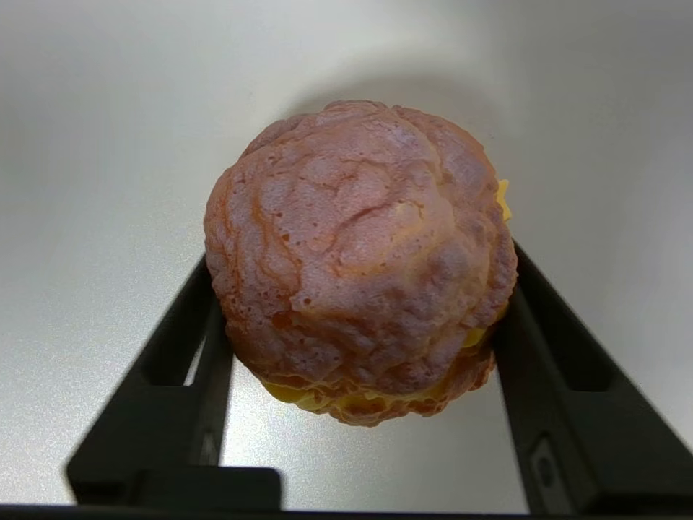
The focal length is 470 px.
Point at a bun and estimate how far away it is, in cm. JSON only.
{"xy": [360, 243], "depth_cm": 8.1}
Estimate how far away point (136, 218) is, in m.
0.137
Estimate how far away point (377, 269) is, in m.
0.081
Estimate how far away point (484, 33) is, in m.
0.130
